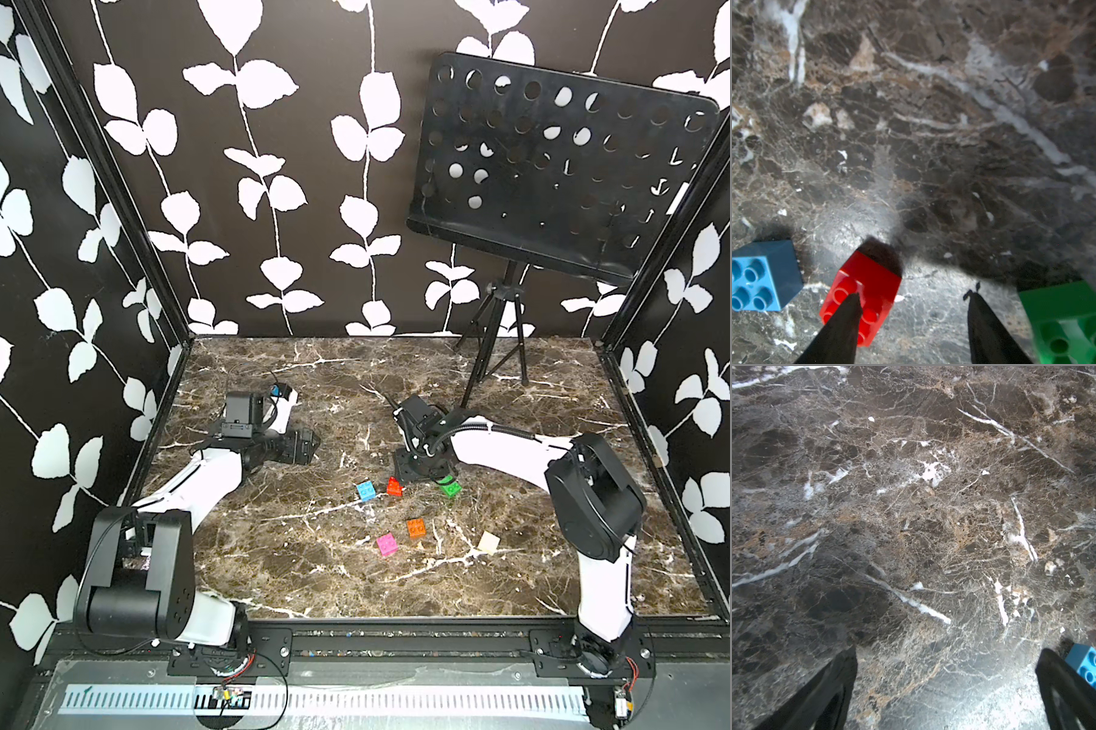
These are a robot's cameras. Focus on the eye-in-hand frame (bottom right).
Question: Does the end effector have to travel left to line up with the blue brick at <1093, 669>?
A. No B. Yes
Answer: A

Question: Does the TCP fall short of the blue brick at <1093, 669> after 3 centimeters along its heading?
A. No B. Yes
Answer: B

